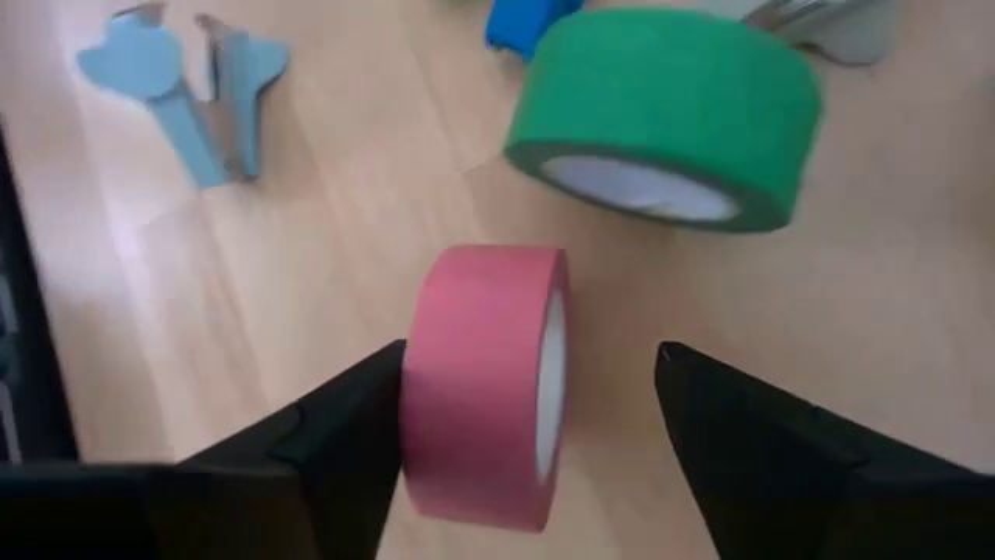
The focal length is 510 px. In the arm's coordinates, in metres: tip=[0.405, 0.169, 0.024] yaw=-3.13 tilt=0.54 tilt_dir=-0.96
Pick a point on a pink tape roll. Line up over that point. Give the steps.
Pink tape roll: pixel (484, 381)
Where the gripper would land: (544, 366)
Error right in the picture ≈ -0.005 m
Error up in the picture ≈ -0.001 m
Picture right, in the arm's axes = (cos(yaw), sin(yaw)) = (cos(-3.13), sin(-3.13)) = (-1.000, -0.012)
Picture up, in the arm's axes = (-sin(yaw), cos(yaw)) = (0.012, -1.000)
Move = error right * picture right + error up * picture up = -0.005 * (-1.000, -0.012) + (-0.001) * (0.012, -1.000) = (0.005, 0.001) m
New position = tip + move = (0.405, 0.169) + (0.005, 0.001) = (0.410, 0.170) m
Distance to move = sqrt(0.005^2 + 0.001^2) = 0.005 m
Lined up to begin with (within 0.02 m)? 0.005 < 0.02, so yes
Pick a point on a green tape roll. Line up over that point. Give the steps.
Green tape roll: pixel (669, 115)
Where the gripper would land: (544, 366)
Error right in the picture ≈ 0.027 m
Error up in the picture ≈ 0.044 m
Picture right, in the arm's axes = (cos(yaw), sin(yaw)) = (cos(-3.13), sin(-3.13)) = (-1.000, -0.012)
Picture up, in the arm's axes = (-sin(yaw), cos(yaw)) = (0.012, -1.000)
Move = error right * picture right + error up * picture up = 0.027 * (-1.000, -0.012) + 0.044 * (0.012, -1.000) = (-0.026, -0.044) m
New position = tip + move = (0.405, 0.169) + (-0.026, -0.044) = (0.379, 0.125) m
Distance to move = sqrt((-0.026)^2 + (-0.044)^2) = 0.051 m
Lined up to begin with (within 0.02 m)? 0.051 >= 0.02, so no
